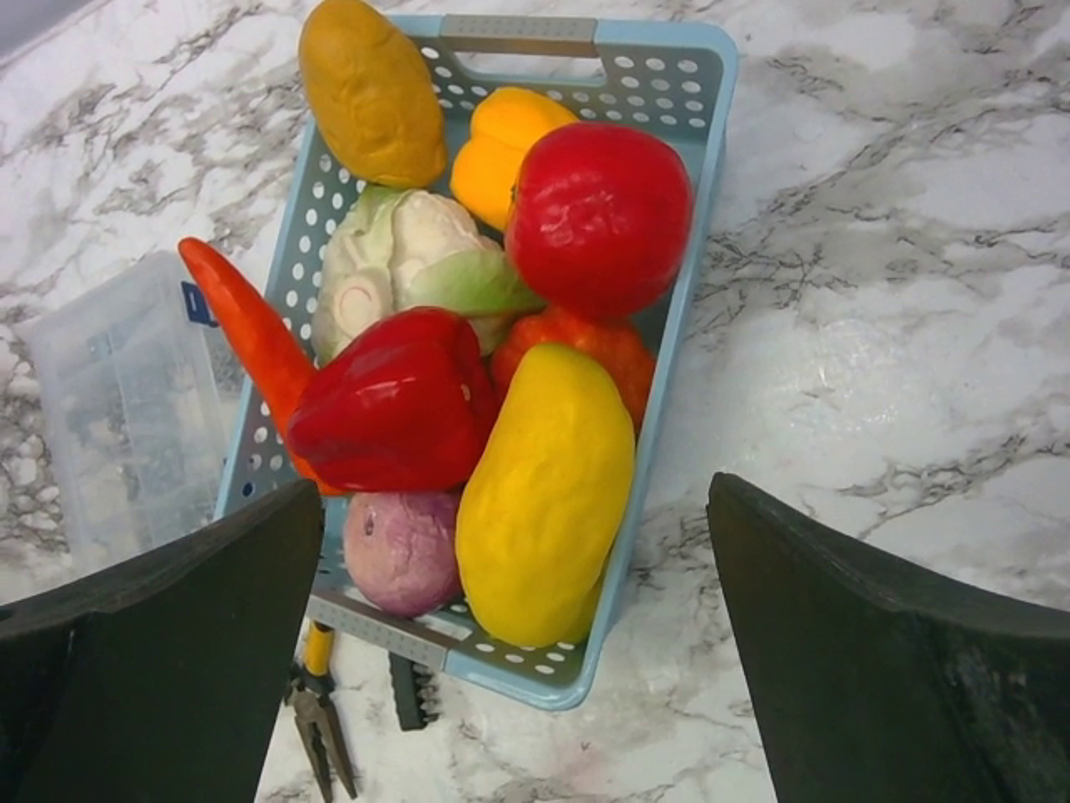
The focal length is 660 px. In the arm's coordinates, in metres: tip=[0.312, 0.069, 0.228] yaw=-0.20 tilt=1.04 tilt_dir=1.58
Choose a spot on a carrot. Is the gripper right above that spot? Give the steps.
Carrot: at (273, 358)
Going straight down, the gripper lands at: (621, 490)
Error right in the picture ≈ -0.166 m
Error up in the picture ≈ 0.064 m
Picture right, in the arm's axes = (cos(yaw), sin(yaw)) = (cos(-0.20), sin(-0.20)) = (0.980, -0.199)
Picture up, in the arm's axes = (-sin(yaw), cos(yaw)) = (0.199, 0.980)
Move = error right × picture right + error up × picture up = -0.166 × (0.980, -0.199) + 0.064 × (0.199, 0.980) = (-0.150, 0.096) m
New position = tip + move = (0.312, 0.069) + (-0.150, 0.096) = (0.162, 0.165) m
Distance to move = √((-0.150)² + 0.096²) = 0.178 m
Lined up (within 0.02 m)? 0.178 ≥ 0.02, so no
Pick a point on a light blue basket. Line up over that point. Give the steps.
Light blue basket: at (662, 82)
Going straight down, the gripper lands at: (621, 490)
Error right in the picture ≈ 0.018 m
Error up in the picture ≈ 0.188 m
Picture right, in the arm's axes = (cos(yaw), sin(yaw)) = (cos(-0.20), sin(-0.20)) = (0.980, -0.199)
Picture up, in the arm's axes = (-sin(yaw), cos(yaw)) = (0.199, 0.980)
Move = error right × picture right + error up × picture up = 0.018 × (0.980, -0.199) + 0.188 × (0.199, 0.980) = (0.055, 0.181) m
New position = tip + move = (0.312, 0.069) + (0.055, 0.181) = (0.367, 0.250) m
Distance to move = √(0.055² + 0.181²) = 0.189 m
Lined up already (within 0.02 m)? 0.189 ≥ 0.02, so no
